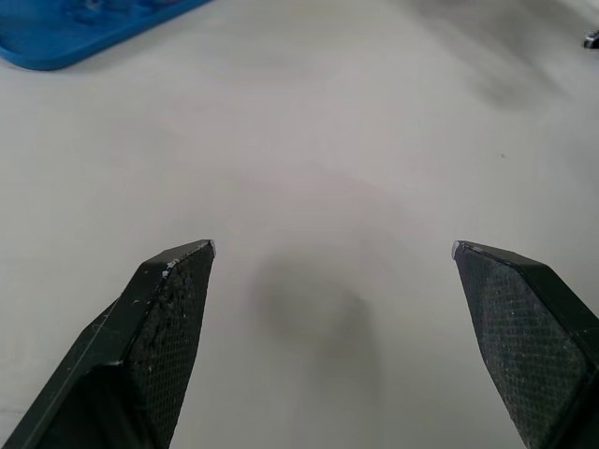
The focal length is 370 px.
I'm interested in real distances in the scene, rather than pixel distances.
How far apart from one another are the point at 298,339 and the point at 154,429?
53 mm

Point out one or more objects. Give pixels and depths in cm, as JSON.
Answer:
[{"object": "rack", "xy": [65, 36], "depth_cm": 13.9}]

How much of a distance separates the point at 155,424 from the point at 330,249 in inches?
3.11

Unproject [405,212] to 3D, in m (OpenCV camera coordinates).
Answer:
(0.041, -0.005, 0.143)

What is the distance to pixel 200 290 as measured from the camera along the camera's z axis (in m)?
0.090

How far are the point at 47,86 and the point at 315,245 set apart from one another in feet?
0.369

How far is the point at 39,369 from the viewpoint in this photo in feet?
0.292

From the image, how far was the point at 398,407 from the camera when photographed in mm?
105

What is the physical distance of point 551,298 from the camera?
65mm

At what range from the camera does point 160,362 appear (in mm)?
65

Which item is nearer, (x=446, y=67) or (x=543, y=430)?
(x=543, y=430)

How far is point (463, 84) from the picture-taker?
20.2cm

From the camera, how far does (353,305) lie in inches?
4.76

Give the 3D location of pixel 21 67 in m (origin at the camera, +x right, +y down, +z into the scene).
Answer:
(-0.102, -0.058, 0.133)

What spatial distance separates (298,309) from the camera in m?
0.115

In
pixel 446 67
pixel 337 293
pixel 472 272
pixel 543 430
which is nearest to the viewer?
pixel 543 430

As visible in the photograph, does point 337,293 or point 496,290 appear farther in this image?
point 337,293

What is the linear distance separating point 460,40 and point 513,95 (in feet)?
0.155
